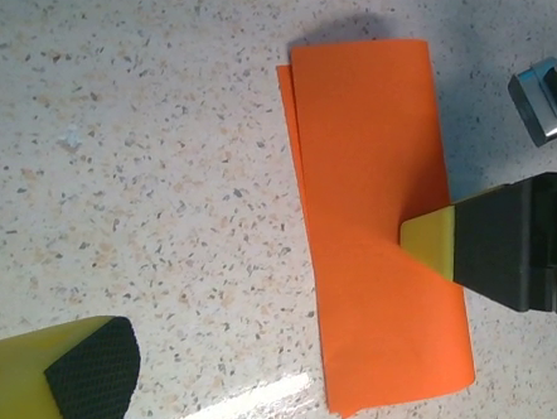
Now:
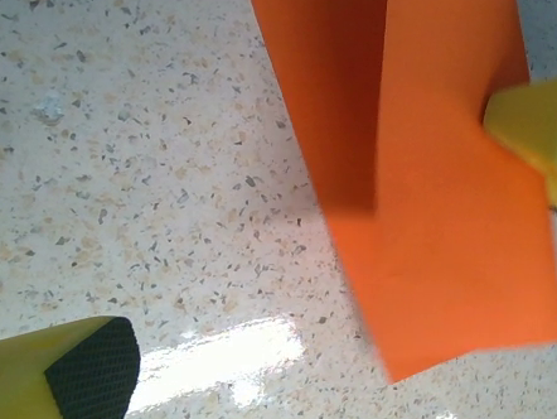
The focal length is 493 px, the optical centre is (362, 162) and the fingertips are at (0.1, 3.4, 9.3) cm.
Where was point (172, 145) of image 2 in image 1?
[169, 165]
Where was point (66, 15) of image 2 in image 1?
[81, 65]
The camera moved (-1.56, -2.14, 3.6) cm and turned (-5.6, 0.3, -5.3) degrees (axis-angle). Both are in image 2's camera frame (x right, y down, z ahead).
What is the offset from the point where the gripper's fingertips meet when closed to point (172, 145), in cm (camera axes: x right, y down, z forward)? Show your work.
In image 1: (169, 165)
Lens distortion: small
With the camera's turn undone = (169, 165) rotated by (5.6, -0.3, 5.3) degrees = (168, 99)
Disparity in y = 99 - 145 = -46 px
Pixels from centre = 99 - 162 = -63 px
Depth = (focal length * move down - pixels from centre * move ahead) / disparity = (493 * (-2.14) - (-63) * 3.6) / (-46) = (-1055.02 - (-226.8)) / (-46) = -828.22 / (-46) = 18.0 cm
Right of the camera = (x - centre x) * depth / focal length = (172 - 362) * 18.0 / 493 = -6.9 cm
Down from the camera = (y - centre y) * depth / focal length = (145 - 162) * 18.0 / 493 = -0.6 cm
From the fingertips = (right, down, depth) - fingertips = (-6.9, -0.6, 18.0) - (0.1, 3.4, 9.3) = (-7.0, -4.0, 8.7) cm
Is that point where the fingertips would close? no
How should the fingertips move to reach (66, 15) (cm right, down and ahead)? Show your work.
In image 1: (81, 65)
Lens distortion: small
With the camera's turn undone = (81, 65) rotated by (5.6, -0.3, 5.3) degrees = (83, -13)
Disparity in y = -13 - 15 = -28 px
Pixels from centre = -13 - 162 = -175 px
Depth = (focal length * move down - pixels from centre * move ahead) / disparity = (493 * (-2.14) - (-175) * 3.6) / (-28) = (-1055.02 - (-630)) / (-28) = -425.02 / (-28) = 15.2 cm
Right of the camera: about -9.3 cm
Down from the camera: about -4.5 cm
From the fingertips = (right, down, depth) - fingertips = (-9.3, -4.5, 15.2) - (0.1, 3.4, 9.3) = (-9.4, -7.9, 5.9) cm
Is that point where the fingertips would close? no
